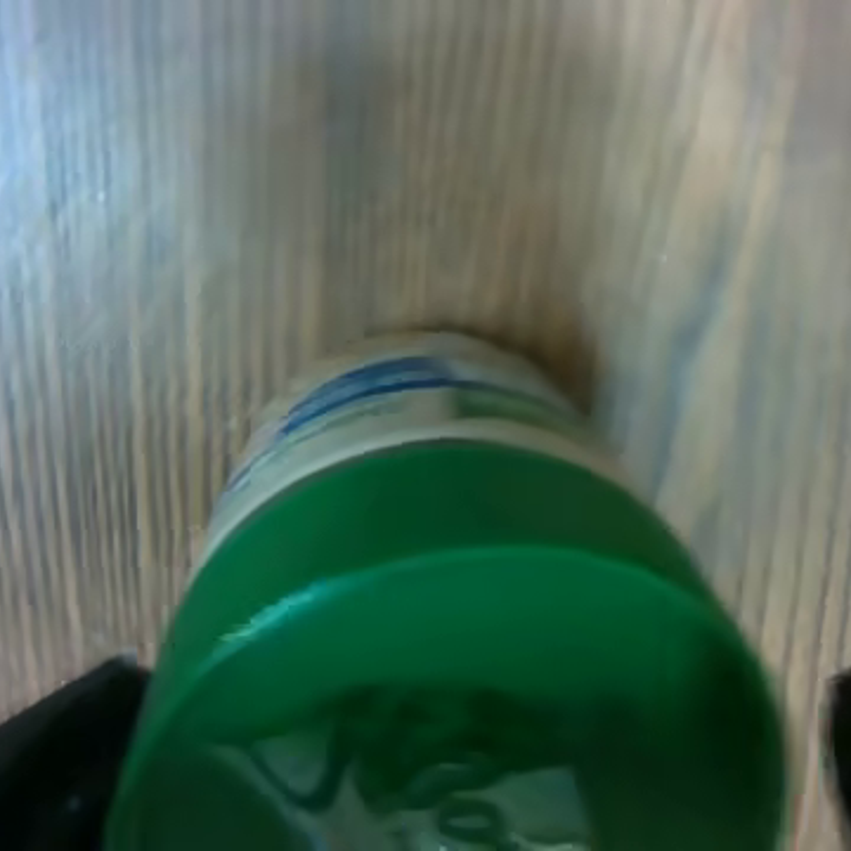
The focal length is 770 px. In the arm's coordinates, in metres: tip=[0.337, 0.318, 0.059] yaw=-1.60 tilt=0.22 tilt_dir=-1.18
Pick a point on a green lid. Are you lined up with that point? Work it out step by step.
Green lid: pixel (457, 589)
Going straight down, the gripper lands at: (507, 703)
Offset right in the image ≈ -0.008 m
Offset up in the image ≈ 0.029 m
Image right, in the arm's axes = (cos(yaw), sin(yaw)) = (cos(-1.60), sin(-1.60)) = (-0.029, -1.000)
Image up, in the arm's axes = (-sin(yaw), cos(yaw)) = (1.000, -0.029)
Move = offset right × image right + offset up × image up = -0.008 × (-0.029, -1.000) + 0.029 × (1.000, -0.029) = (0.029, 0.007) m
Target = tip + move = (0.337, 0.318) + (0.029, 0.007) = (0.366, 0.325) m
Distance to move = √(0.029² + 0.007²) = 0.030 m
Lined up (within 0.02 m)? 0.030 ≥ 0.02, so no
